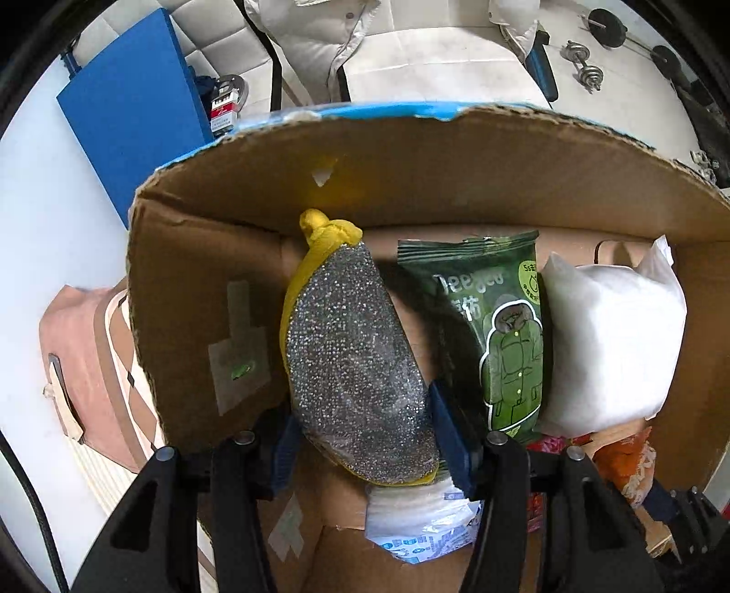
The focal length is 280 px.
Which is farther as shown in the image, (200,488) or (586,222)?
(586,222)

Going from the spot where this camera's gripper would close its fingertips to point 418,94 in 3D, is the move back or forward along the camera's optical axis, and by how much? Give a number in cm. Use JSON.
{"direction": "forward", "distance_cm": 28.6}

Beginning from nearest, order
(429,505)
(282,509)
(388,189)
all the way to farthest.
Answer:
(388,189) → (429,505) → (282,509)

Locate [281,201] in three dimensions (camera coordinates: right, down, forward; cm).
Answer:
(-3.0, -3.8, 9.0)

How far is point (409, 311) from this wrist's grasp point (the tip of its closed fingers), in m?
0.05

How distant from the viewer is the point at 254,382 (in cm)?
12.6

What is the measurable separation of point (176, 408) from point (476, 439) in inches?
3.85

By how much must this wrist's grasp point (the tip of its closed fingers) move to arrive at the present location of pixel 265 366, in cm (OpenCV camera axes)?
(-5.3, -0.5, 0.7)

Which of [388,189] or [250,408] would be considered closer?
[388,189]

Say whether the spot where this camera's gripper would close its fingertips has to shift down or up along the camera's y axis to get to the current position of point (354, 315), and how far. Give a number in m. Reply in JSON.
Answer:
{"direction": "up", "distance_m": 0.033}

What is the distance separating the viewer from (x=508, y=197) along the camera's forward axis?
0.301 feet

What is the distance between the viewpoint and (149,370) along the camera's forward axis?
6.5 cm

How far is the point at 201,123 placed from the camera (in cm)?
36.7

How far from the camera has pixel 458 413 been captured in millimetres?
86

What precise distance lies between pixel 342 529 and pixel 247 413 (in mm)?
163

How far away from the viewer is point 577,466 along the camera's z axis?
0.05 meters

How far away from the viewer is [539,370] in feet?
0.37

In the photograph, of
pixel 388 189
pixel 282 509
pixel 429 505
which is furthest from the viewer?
pixel 282 509

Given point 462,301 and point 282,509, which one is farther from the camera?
point 282,509

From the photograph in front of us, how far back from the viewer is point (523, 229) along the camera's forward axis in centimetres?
13.8

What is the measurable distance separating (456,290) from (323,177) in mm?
69

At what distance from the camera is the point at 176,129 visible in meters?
0.35

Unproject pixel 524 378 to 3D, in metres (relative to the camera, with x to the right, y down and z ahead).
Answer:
(0.072, 0.031, 0.111)

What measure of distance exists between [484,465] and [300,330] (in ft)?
0.23

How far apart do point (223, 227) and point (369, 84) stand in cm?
52.8

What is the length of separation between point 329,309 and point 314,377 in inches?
0.94

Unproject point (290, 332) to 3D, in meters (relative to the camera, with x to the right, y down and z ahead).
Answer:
(-0.025, 0.007, 0.090)
